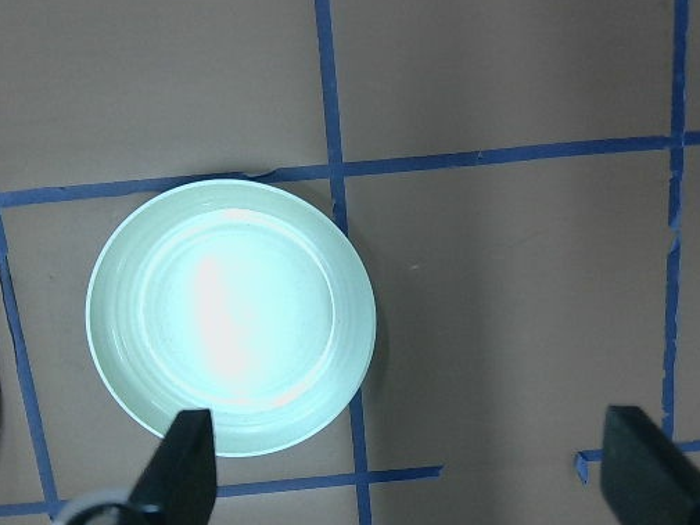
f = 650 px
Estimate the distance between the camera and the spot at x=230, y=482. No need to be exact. About 50 cm.
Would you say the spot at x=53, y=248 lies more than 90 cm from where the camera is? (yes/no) No.
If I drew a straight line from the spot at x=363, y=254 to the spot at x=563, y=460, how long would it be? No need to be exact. Roughly 23 cm in a straight line.
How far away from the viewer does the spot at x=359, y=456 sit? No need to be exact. It's about 50 cm away.
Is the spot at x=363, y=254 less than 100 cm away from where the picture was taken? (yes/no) Yes.
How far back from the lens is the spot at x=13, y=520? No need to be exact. That's 51 cm.
